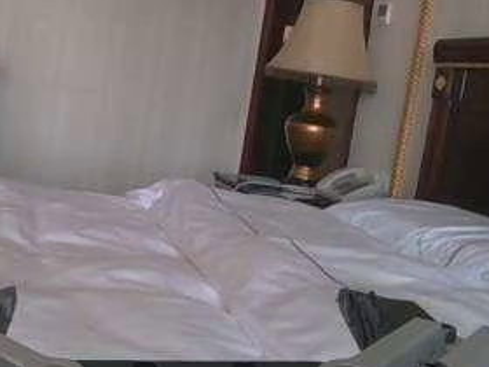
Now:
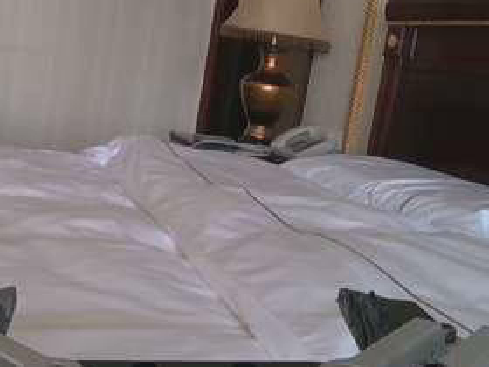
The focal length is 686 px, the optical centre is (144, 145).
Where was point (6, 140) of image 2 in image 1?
[50, 177]
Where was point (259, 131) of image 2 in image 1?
[304, 172]
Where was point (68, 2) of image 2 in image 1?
[114, 41]
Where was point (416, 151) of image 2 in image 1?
[467, 195]
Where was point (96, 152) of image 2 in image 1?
[140, 195]
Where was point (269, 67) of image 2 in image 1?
[314, 107]
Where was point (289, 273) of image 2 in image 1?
[335, 334]
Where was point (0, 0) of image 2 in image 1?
[47, 40]
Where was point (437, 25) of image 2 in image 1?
[487, 67]
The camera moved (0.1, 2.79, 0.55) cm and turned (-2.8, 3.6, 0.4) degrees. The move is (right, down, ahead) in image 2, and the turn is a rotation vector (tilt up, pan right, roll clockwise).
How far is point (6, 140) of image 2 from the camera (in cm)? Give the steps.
Match in image 1: (50, 177)
Lens distortion: small
With the camera's turn undone = (50, 177) rotated by (2.8, -3.6, -0.4) degrees = (6, 144)
Shift in y = 144 - 140 = 4 px, too small to triangulate
Depth by eye ≈ 378.7 cm
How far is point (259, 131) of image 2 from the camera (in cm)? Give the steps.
Match in image 1: (304, 172)
Lens distortion: small
With the camera's turn undone = (304, 172) rotated by (2.8, -3.6, -0.4) degrees = (259, 137)
Shift in y = 137 - 131 = 6 px, too small to triangulate
Depth by eye ≈ 272.7 cm
